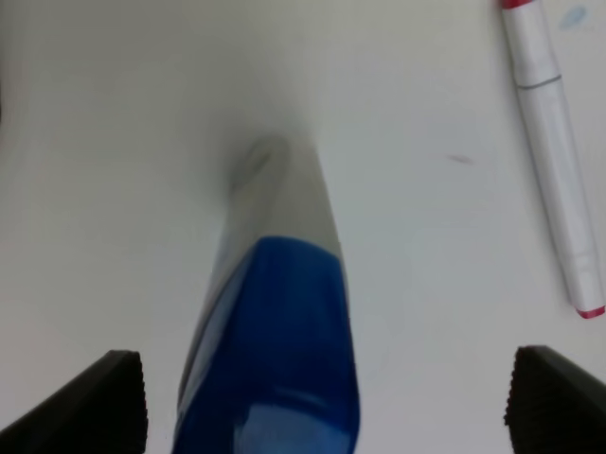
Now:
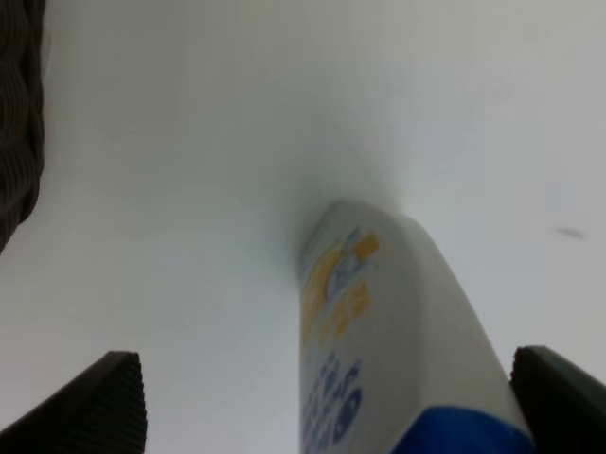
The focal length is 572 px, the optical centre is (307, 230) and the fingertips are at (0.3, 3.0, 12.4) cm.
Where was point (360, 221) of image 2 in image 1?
[269, 148]
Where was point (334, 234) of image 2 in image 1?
[254, 161]
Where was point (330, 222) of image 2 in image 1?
[253, 154]
